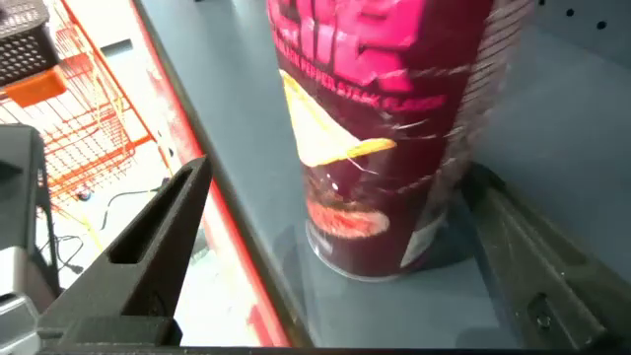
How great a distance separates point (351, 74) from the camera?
75 mm

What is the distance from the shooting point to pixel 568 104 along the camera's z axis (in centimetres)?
22.7

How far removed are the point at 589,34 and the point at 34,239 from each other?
52.2cm

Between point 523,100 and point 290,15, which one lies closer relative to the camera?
point 290,15

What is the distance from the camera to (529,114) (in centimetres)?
22.4

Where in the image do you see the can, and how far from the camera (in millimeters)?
(384, 148), 89 millimeters

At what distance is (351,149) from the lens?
0.094 metres

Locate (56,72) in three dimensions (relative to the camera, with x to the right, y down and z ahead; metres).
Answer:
(-0.453, -0.184, 0.573)

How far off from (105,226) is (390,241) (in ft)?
4.927

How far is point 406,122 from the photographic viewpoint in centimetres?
8.1

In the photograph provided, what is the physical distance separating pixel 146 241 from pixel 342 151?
60mm

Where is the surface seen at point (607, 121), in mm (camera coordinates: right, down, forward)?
(201, -36, 215)

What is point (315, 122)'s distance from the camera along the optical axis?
95 mm

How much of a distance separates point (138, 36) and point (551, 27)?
0.393 m

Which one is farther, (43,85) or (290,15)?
(43,85)

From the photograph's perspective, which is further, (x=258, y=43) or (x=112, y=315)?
(x=258, y=43)

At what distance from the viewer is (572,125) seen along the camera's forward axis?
8.48 inches

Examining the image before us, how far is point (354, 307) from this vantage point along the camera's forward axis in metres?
0.155

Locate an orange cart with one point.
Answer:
[89, 108]
